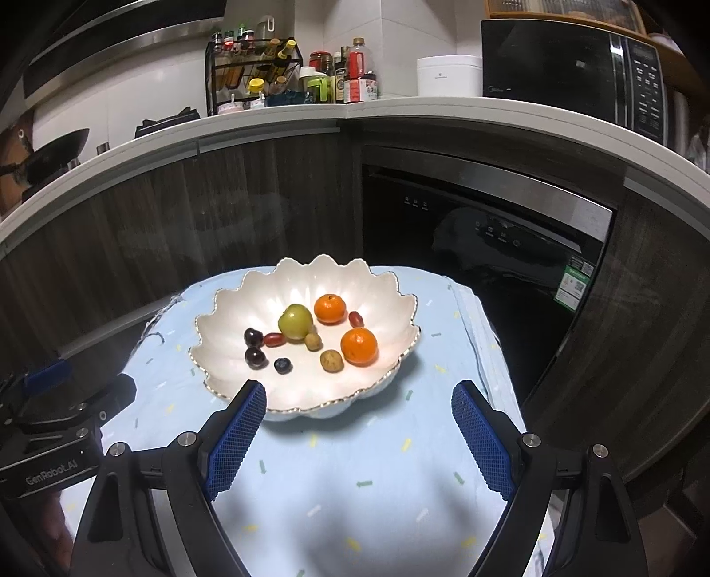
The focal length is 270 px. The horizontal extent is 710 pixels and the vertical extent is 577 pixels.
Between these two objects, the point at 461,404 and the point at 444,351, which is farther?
the point at 444,351

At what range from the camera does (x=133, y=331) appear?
533 millimetres

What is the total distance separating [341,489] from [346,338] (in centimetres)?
17.2

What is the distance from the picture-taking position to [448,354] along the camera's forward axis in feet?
1.134

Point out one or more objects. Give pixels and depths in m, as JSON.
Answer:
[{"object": "blue cloth", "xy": [355, 480], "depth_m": 0.222}, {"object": "scalloped bowl", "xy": [230, 306], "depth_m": 0.374}]

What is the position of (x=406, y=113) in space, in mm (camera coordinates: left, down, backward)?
(-94, -374, -428)

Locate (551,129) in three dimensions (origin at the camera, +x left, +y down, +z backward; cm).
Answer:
(-25.4, -23.2, -23.3)

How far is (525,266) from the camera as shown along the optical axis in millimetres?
394

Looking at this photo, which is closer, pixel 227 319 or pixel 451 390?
pixel 451 390

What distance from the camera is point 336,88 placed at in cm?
65.4

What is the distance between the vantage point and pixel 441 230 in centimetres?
52.9

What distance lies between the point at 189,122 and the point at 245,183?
20.7 centimetres

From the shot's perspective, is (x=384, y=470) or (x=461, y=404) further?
(x=384, y=470)

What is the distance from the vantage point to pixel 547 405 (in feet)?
1.389

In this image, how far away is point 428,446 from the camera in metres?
0.245

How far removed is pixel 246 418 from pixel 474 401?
0.086 m

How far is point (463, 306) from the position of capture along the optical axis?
41.1 centimetres

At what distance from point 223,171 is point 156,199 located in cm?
16.5
